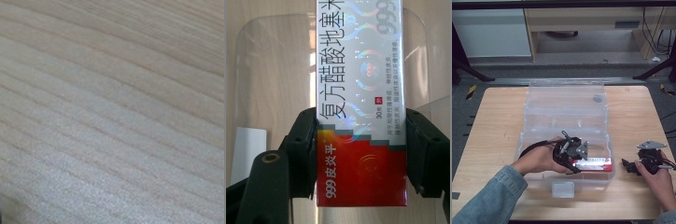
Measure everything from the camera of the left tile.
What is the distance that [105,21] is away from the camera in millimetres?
136

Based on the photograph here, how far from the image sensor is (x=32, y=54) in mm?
129

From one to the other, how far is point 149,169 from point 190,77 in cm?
3.8

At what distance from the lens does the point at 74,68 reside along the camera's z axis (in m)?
0.125

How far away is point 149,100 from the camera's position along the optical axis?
116mm

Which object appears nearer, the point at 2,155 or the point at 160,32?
the point at 2,155

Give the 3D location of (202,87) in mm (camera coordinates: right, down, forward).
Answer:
(32, -9, 118)

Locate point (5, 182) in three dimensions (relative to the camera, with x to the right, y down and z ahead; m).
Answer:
(-0.032, 0.021, 0.104)

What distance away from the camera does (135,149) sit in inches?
4.23

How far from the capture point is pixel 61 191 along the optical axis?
0.101 metres

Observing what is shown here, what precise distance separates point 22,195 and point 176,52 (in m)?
0.073

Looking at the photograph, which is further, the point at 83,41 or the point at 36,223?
the point at 83,41

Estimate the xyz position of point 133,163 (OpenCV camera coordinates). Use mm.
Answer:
(7, 16, 105)

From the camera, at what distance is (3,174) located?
105 millimetres

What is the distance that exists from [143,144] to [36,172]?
0.112ft

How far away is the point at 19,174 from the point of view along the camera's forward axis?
10.5 cm

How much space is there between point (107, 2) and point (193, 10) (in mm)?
35

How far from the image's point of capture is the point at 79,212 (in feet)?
0.321

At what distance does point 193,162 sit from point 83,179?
0.112 ft

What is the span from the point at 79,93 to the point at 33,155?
0.027 metres
